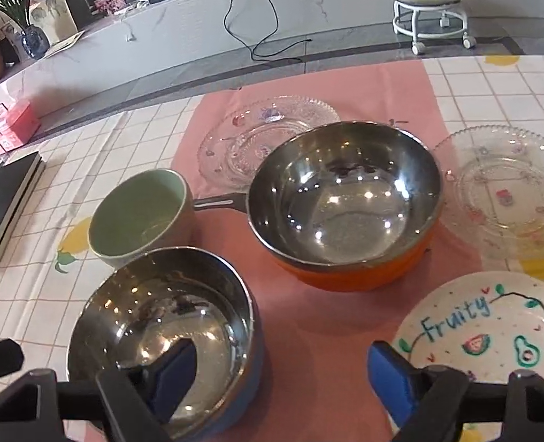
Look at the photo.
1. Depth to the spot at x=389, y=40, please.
52.5 inches, roughly.
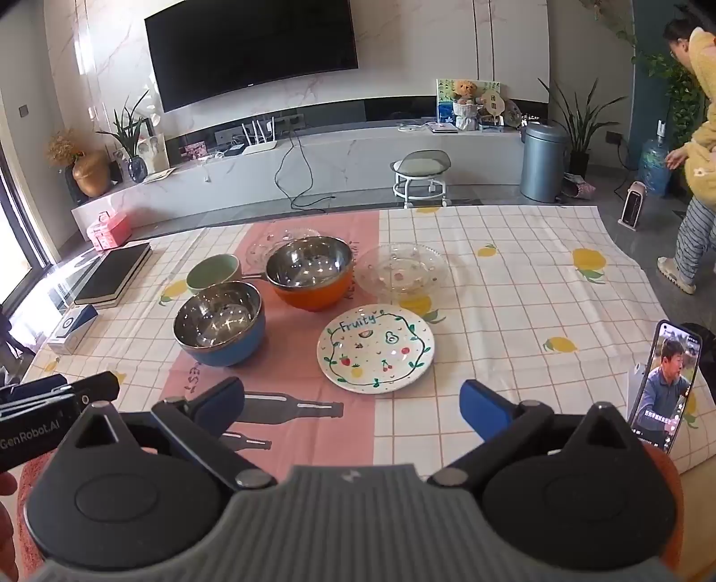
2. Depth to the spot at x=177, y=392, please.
15.8 inches, roughly.
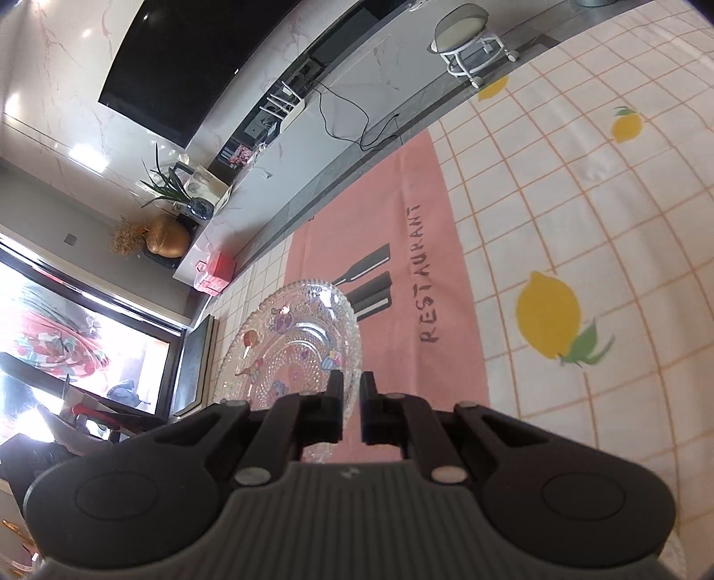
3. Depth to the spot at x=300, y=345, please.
7.6 inches, roughly.
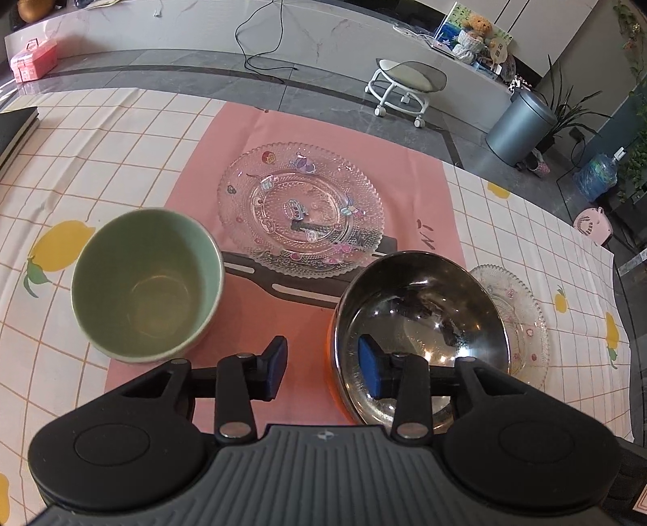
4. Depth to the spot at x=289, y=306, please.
8.7 inches, roughly.
